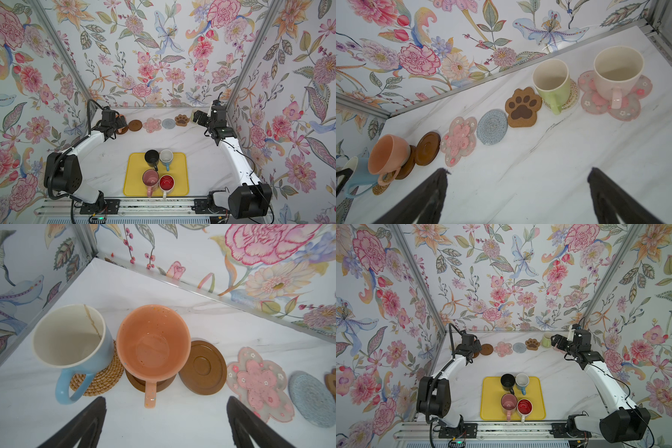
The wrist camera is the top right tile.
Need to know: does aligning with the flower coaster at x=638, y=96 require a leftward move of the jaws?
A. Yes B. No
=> B. No
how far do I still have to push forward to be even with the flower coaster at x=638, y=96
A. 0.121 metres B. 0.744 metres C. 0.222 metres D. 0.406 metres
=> C. 0.222 metres
